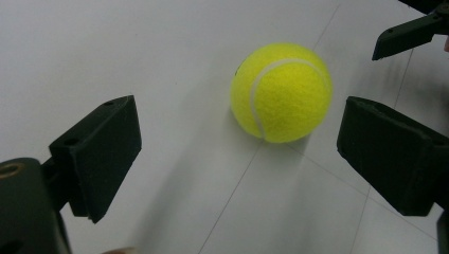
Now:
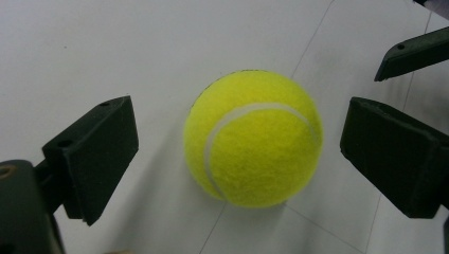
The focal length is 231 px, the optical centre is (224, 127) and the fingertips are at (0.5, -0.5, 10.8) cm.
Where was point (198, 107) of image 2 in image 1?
[245, 66]
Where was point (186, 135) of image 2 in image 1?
[235, 85]
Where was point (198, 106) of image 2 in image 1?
[245, 65]
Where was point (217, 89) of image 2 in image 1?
[258, 53]
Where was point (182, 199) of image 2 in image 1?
[224, 144]
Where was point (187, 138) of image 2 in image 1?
[236, 86]
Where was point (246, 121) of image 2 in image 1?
[280, 69]
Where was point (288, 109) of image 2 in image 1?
[308, 63]
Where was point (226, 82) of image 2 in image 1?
[264, 48]
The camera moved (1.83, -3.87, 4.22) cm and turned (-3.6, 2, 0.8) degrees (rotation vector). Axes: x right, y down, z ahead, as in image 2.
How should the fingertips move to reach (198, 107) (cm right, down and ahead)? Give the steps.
Match in image 1: (245, 66)
Lens distortion: small
Without the rotation = (245, 66) rotated by (3.6, -2, -0.8) degrees = (236, 50)
Disparity in y = 50 - 107 = -57 px
Pixels from centre = 50 - 127 = -77 px
Depth = (focal length * move down - pixels from centre * move ahead) / disparity = (231 * (-3.87) - (-77) * 4.22) / (-57) = (-893.97 - (-324.94)) / (-57) = -569.03 / (-57) = 10.0 cm
Right of the camera = (x - centre x) * depth / focal length = (198 - 224) * 10.0 / 231 = -1.1 cm
Down from the camera = (y - centre y) * depth / focal length = (107 - 127) * 10.0 / 231 = -0.9 cm
From the fingertips = (right, down, depth) - fingertips = (-1.1, -0.9, 10.0) - (0.5, -0.5, 10.8) = (-1.6, -0.4, -0.8) cm
Is that point where the fingertips would close? yes
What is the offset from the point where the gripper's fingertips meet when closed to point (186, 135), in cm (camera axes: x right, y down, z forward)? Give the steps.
Match in image 1: (235, 85)
Lens distortion: small
Without the rotation = (235, 85) rotated by (3.6, -2, -0.8) degrees = (226, 70)
Disparity in y = 70 - 135 = -65 px
Pixels from centre = 70 - 127 = -57 px
Depth = (focal length * move down - pixels from centre * move ahead) / disparity = (231 * (-3.87) - (-57) * 4.22) / (-65) = (-893.97 - (-240.54)) / (-65) = -653.43 / (-65) = 10.1 cm
Right of the camera = (x - centre x) * depth / focal length = (186 - 224) * 10.1 / 231 = -1.7 cm
Down from the camera = (y - centre y) * depth / focal length = (135 - 127) * 10.1 / 231 = 0.3 cm
From the fingertips = (right, down, depth) - fingertips = (-1.7, 0.3, 10.1) - (0.5, -0.5, 10.8) = (-2.2, 0.8, -0.7) cm
Is that point where the fingertips would close? maybe
